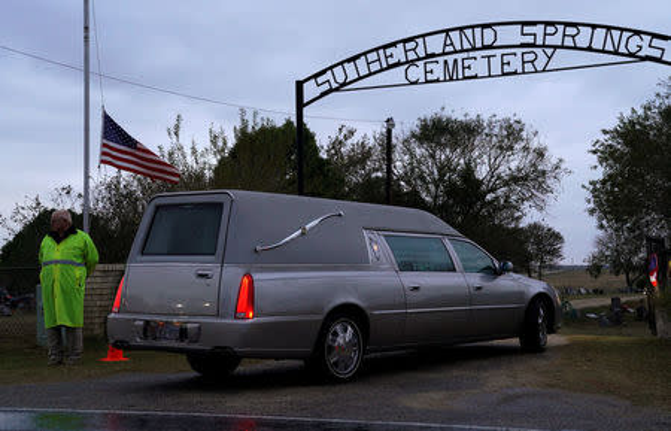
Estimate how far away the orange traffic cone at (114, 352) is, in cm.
1128.1
